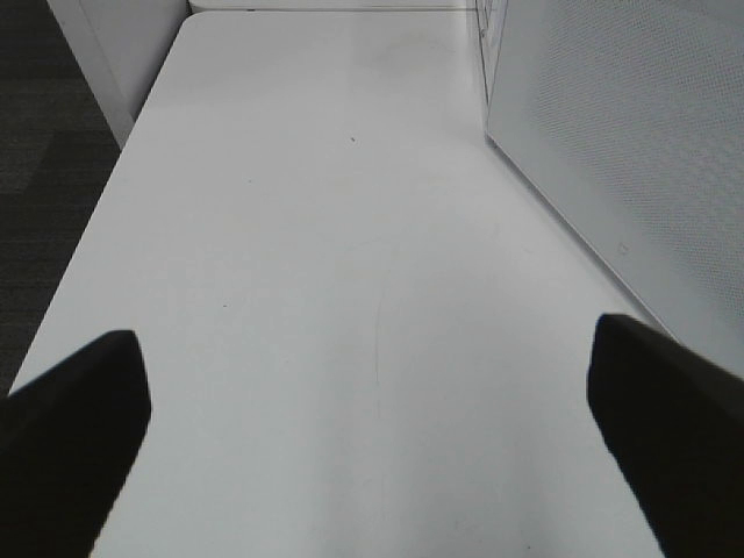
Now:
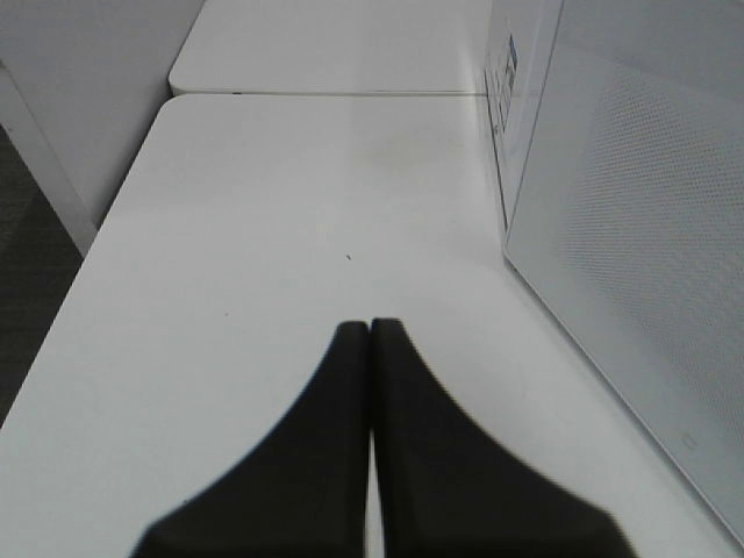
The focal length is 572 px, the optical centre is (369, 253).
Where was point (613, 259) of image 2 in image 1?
[567, 109]
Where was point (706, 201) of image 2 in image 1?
[629, 37]
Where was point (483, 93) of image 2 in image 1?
[472, 8]
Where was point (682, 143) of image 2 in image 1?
out of view
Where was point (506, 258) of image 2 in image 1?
[487, 136]
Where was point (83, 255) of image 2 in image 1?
[120, 145]
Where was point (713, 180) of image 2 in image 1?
[633, 18]
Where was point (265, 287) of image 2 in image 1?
[282, 161]
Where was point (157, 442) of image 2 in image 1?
[199, 269]
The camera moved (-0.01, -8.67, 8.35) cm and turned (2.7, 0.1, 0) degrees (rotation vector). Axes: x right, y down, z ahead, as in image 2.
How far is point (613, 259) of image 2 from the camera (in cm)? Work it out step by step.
Match in image 1: (567, 109)
Lens distortion: small
Corrected for the turn = (567, 109) rotated by (-2.7, -0.1, 0) degrees = (564, 137)
Shift in y = 137 - 259 = -122 px
Pixels from centre = 137 - 253 = -116 px
Depth = (focal length * move down - pixels from centre * move ahead) / shift = (572 * (-8.67) - (-116) * 8.35) / (-122) = (-4959.24 - (-968.6)) / (-122) = -3990.64 / (-122) = 32.7 cm
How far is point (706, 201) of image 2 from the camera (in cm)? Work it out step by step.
Match in image 1: (629, 37)
Lens distortion: small
Corrected for the turn = (629, 37) rotated by (-2.7, -0.1, 0) degrees = (624, 67)
Shift in y = 67 - 201 = -134 px
Pixels from centre = 67 - 253 = -186 px
Depth = (focal length * move down - pixels from centre * move ahead) / shift = (572 * (-8.67) - (-186) * 8.35) / (-134) = (-4959.24 - (-1553.1)) / (-134) = -3406.14 / (-134) = 25.4 cm
